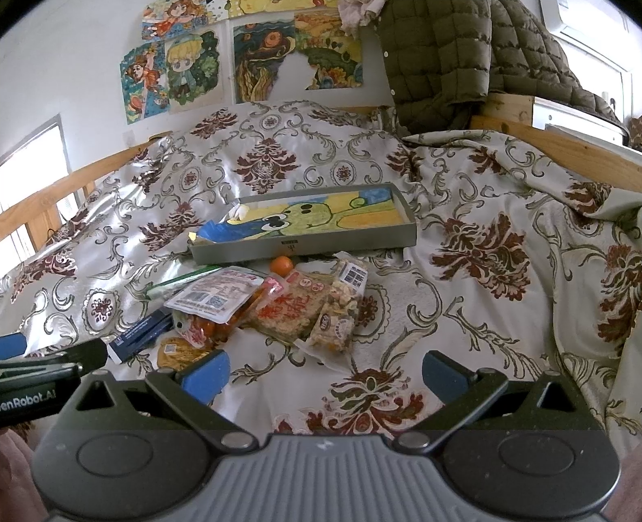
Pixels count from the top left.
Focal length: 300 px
The depth at the point at column 457, row 282 is 0.33 m.
In camera coordinates, the point at column 335, row 280 has a depth of 0.33 m.
The distance from the camera to the point at column 369, row 100 exceeds that to the point at column 344, row 505 by 1.09 m.
The point at column 506, row 246 appears at a camera distance of 0.34 m.
